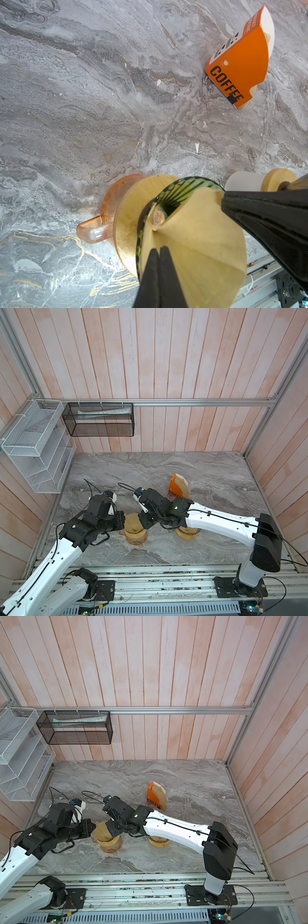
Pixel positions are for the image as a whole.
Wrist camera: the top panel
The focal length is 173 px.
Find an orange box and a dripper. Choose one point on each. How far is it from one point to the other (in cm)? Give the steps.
Orange box: pixel (240, 66), depth ≈ 31.9 cm
Dripper: pixel (184, 187), depth ≈ 13.6 cm
Offset across the image ≈ 22.2 cm
Depth offset = 31.9 - 13.6 = 18.3 cm
Total distance = sqrt(offset across the image^2 + depth offset^2) = sqrt(22.2^2 + 18.3^2) = 28.8 cm
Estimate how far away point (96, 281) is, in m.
0.234
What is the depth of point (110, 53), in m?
0.275
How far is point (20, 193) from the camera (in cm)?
20.8
